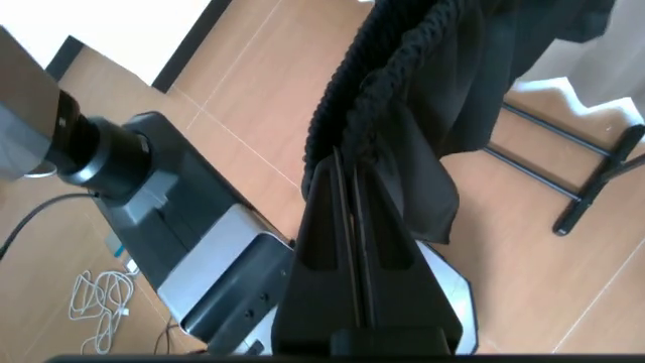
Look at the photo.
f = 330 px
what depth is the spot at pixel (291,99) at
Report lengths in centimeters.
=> 146.1 cm
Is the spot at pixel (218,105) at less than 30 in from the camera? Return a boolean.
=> false
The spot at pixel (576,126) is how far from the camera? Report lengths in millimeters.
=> 1072 mm
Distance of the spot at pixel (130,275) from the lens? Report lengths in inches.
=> 58.7 in
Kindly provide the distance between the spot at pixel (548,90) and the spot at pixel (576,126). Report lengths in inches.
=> 6.0 in
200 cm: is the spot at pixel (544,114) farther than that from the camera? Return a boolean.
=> false
